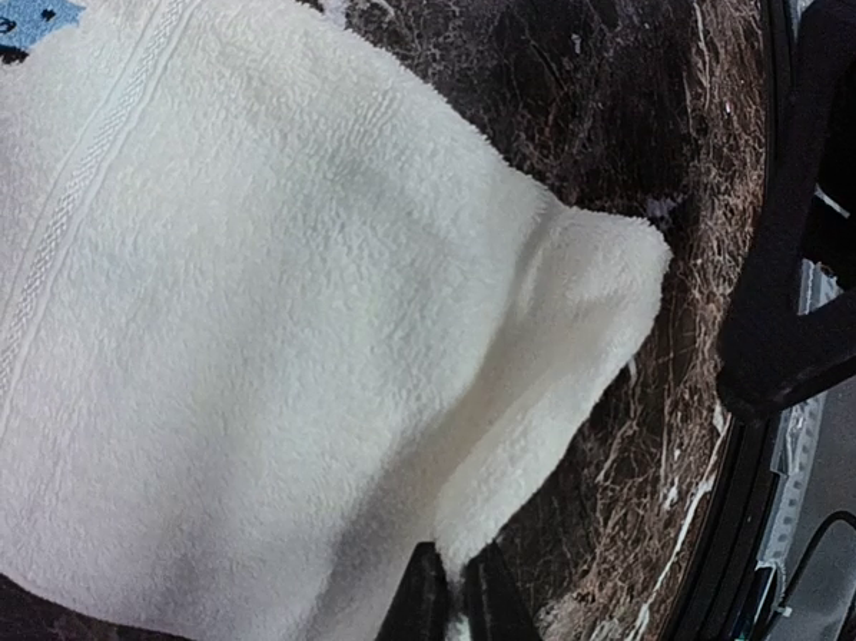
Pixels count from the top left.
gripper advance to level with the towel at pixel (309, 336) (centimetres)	2
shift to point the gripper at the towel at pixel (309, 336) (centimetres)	left by 3, then up by 4
